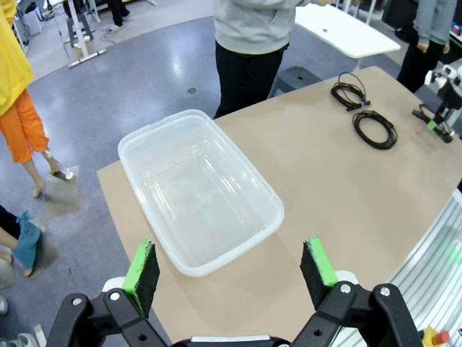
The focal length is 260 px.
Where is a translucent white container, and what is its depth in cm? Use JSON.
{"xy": [211, 207], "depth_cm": 56.2}
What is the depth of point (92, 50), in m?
2.673
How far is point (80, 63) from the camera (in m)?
2.524
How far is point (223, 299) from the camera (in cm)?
45.8
